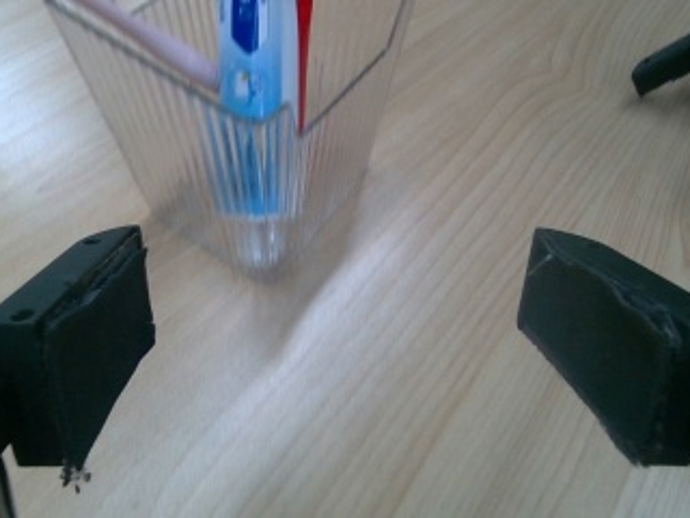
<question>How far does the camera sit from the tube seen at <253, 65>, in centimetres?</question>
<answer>17.9 centimetres</answer>
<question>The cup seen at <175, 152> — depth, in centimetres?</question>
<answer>17.0 centimetres</answer>
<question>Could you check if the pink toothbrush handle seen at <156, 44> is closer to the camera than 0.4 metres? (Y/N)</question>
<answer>Y</answer>
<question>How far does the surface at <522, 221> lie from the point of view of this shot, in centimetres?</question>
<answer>26.1 centimetres</answer>
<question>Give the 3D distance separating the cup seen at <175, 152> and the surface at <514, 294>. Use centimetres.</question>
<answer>17.0 centimetres</answer>
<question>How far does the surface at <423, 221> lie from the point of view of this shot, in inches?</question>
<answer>10.0 inches</answer>
